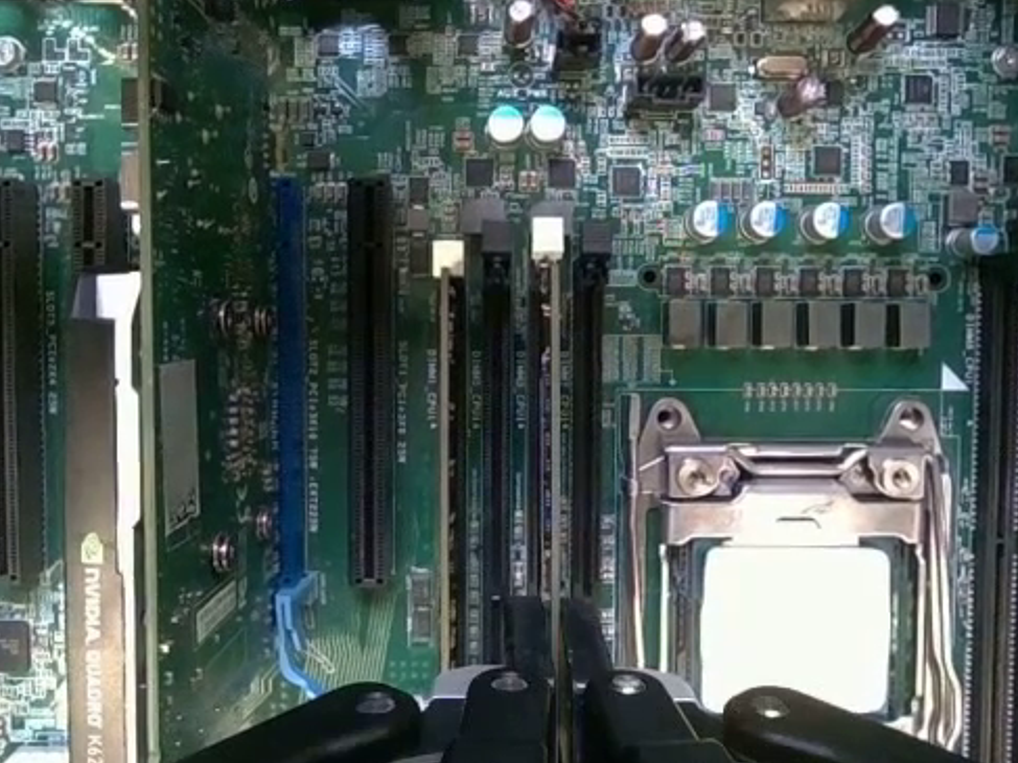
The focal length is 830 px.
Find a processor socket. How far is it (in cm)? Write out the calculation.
Location: (791, 626)
Edges: (634, 573), (952, 573)
Apparent size = 952 - 634 = 318 px
Real size: about 7.3 cm
Depth = focal length * real size / apparent size = 830 * 7.3 / 318 = 19.1 cm
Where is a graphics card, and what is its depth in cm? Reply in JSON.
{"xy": [105, 552], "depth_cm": 12.0}
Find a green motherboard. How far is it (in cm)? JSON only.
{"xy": [826, 132], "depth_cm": 18.7}
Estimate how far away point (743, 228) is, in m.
0.19
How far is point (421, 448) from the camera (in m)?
0.19
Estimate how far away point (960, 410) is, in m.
0.19
